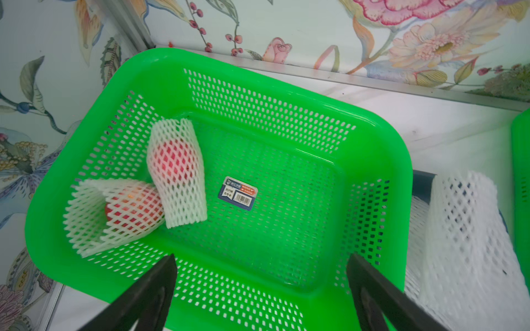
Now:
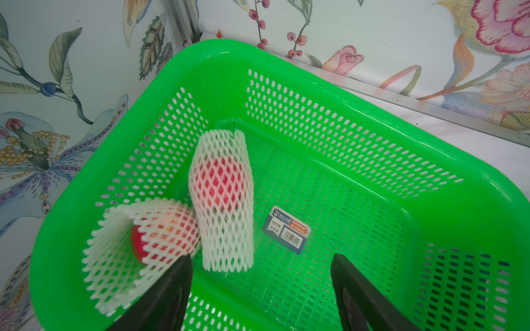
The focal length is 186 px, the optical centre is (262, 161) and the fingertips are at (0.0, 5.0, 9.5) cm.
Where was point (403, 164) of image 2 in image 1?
[320, 125]
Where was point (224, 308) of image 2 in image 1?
[189, 258]
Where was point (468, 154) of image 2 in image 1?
[356, 106]
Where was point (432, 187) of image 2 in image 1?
[342, 138]
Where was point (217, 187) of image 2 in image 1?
[167, 162]
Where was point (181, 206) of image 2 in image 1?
[144, 183]
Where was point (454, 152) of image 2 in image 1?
[346, 107]
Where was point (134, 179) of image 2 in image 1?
[101, 167]
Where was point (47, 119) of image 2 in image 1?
[26, 131]
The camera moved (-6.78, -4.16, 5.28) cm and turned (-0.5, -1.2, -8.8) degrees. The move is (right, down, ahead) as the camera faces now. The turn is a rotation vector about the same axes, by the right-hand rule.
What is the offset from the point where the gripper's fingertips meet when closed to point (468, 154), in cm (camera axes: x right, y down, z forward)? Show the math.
In image 1: (356, 106)
Lens distortion: small
Without the rotation = (356, 106) rotated by (0.5, 1.2, 8.8) degrees = (369, 119)
Disparity in x = 369 - 468 = -99 px
Pixels from centre = 369 - 262 = 107 px
Depth = (focal length · move right - pixels from centre · move ahead) / disparity = (186 · (-6.78) - 107 · 5.28) / (-99) = (-1261.08 - 564.96) / (-99) = -1826.04 / (-99) = 18.4 cm
Right of the camera ≈ 20.5 cm
Down from the camera ≈ -0.6 cm
From the fingertips = (right, down, depth) - fingertips = (20.5, -0.6, 18.4) - (0.0, 5.0, 9.5) = (20.5, -5.6, 8.9) cm
Between the fingers? no
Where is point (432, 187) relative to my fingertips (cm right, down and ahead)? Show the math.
In image 1: (342, 138)
Lens distortion: small
Without the rotation = (342, 138) rotated by (0.5, 1.2, 8.8) degrees = (349, 149)
Disparity in x = 349 - 432 = -83 px
Pixels from centre = 349 - 262 = 87 px
Depth = (focal length · move right - pixels from centre · move ahead) / disparity = (186 · (-6.78) - 87 · 5.28) / (-83) = (-1261.08 - 459.36) / (-83) = -1720.44 / (-83) = 20.7 cm
Right of the camera ≈ 19.0 cm
Down from the camera ≈ 2.7 cm
From the fingertips = (right, down, depth) - fingertips = (19.0, 2.7, 20.7) - (0.0, 5.0, 9.5) = (19.0, -2.3, 11.2) cm
Between the fingers? no
